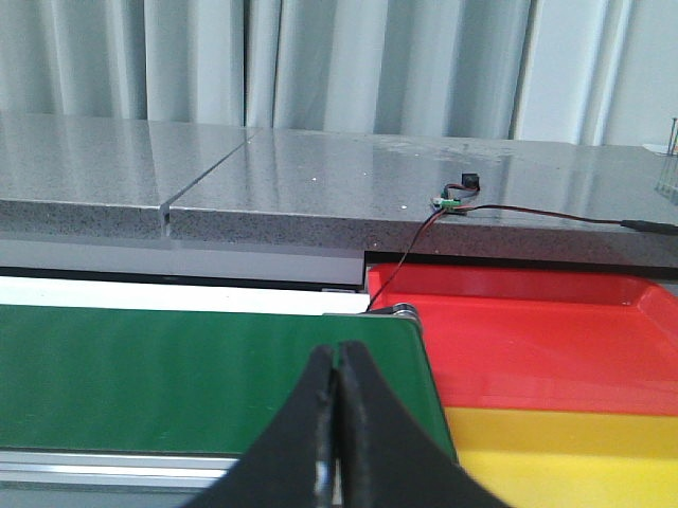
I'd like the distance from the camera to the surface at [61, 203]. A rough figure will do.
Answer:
Approximately 22 inches
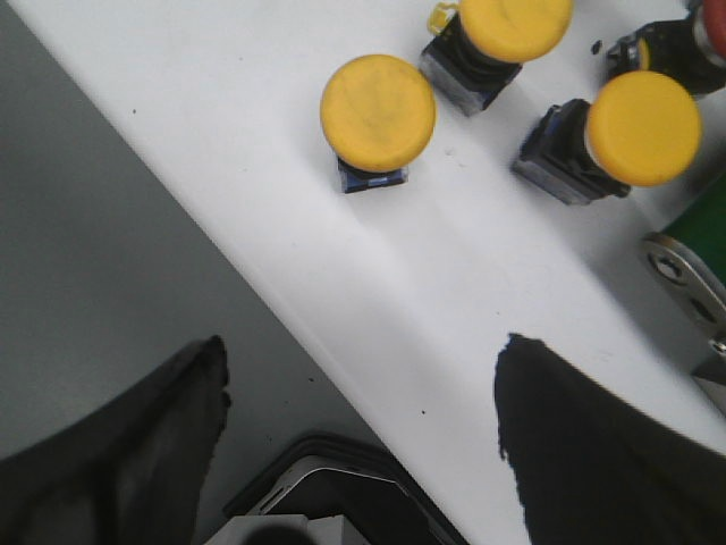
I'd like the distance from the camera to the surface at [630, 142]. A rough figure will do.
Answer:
Approximately 7 inches
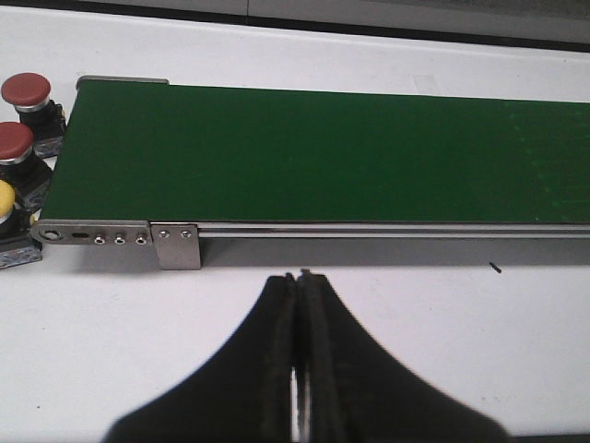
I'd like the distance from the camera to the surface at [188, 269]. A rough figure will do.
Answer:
Approximately 15 inches
